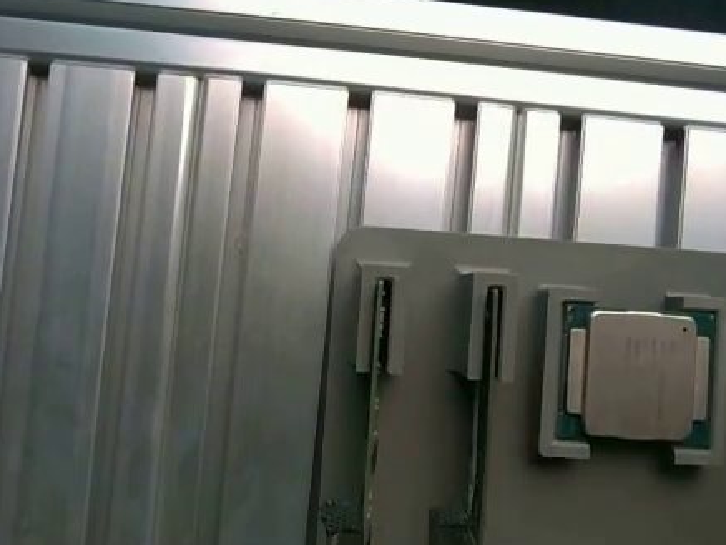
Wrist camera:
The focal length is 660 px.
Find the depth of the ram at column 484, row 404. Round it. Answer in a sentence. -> The ram at column 484, row 404 appears at a camera distance of 21 centimetres.
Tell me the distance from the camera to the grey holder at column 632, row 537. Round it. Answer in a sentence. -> The camera is separated from the grey holder at column 632, row 537 by 23 centimetres.
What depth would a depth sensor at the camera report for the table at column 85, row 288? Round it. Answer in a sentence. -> Relative to the camera, the table at column 85, row 288 sits at a depth of 24 centimetres.
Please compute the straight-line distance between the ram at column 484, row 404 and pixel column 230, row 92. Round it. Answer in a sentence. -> distance from the ram at column 484, row 404 to pixel column 230, row 92 is roughly 14 centimetres
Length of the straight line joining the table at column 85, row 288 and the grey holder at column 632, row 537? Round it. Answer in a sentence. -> The straight-line distance between the table at column 85, row 288 and the grey holder at column 632, row 537 is 22 centimetres.
